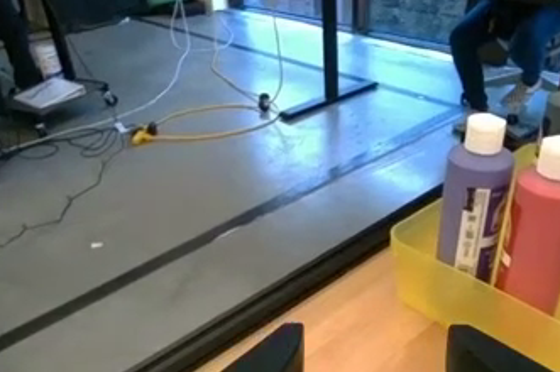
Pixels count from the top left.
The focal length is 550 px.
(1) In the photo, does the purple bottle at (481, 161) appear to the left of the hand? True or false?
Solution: false
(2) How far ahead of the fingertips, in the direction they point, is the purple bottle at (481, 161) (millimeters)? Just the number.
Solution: 298
